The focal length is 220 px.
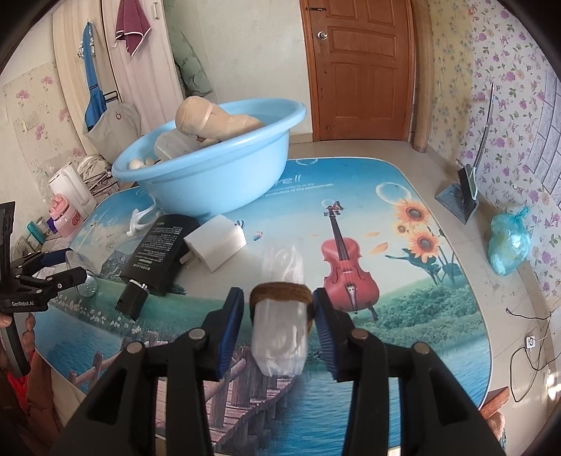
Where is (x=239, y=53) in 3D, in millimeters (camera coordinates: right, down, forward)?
(-265, -1256, 1063)

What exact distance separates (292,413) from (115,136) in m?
1.079

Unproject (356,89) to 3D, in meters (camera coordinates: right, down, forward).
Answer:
(0.588, -1.105, 1.258)

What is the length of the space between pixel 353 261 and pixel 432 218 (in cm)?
12.1

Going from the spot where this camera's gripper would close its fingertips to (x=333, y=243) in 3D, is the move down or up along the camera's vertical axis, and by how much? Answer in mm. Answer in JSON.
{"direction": "up", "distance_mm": 30}

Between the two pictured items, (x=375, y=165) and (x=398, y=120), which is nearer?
(x=375, y=165)

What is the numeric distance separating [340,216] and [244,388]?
0.182m

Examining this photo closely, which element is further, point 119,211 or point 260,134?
point 119,211

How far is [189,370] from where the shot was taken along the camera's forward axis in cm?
5.6

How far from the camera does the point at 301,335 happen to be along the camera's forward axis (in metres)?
0.089

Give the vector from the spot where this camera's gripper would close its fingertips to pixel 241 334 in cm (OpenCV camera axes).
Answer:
(-2.7, 3.4, 1.3)

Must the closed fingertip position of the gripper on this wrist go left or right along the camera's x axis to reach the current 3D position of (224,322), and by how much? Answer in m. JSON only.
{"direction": "left", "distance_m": 0.024}

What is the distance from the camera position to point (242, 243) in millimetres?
197

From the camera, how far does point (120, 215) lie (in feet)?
0.941

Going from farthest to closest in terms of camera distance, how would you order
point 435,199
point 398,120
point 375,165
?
point 398,120, point 435,199, point 375,165

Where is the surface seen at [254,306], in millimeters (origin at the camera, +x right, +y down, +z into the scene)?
(-12, 35, 105)

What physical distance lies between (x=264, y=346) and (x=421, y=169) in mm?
1622

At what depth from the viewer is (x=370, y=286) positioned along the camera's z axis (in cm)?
15.6

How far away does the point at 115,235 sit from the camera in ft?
0.824

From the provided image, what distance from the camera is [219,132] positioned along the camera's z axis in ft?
0.654

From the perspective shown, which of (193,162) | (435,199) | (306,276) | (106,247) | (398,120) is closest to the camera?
(193,162)

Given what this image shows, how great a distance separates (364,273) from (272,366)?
4.31 inches

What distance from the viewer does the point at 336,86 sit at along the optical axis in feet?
4.120

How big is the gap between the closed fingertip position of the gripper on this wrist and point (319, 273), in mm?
54

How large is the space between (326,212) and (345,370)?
0.589ft

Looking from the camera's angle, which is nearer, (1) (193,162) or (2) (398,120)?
(1) (193,162)

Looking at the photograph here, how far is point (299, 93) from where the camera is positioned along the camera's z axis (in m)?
1.311
